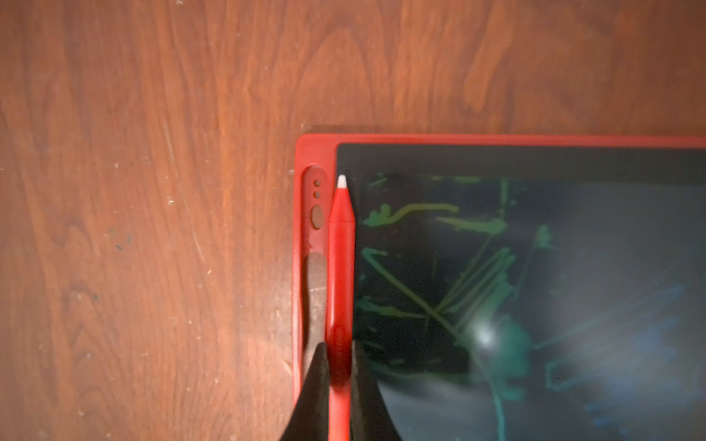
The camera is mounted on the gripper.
The displacement from the fingertips to the slim red plastic stylus at (340, 260) in the end-effector frame is 0.001 m left, 0.037 m up and 0.007 m forward.
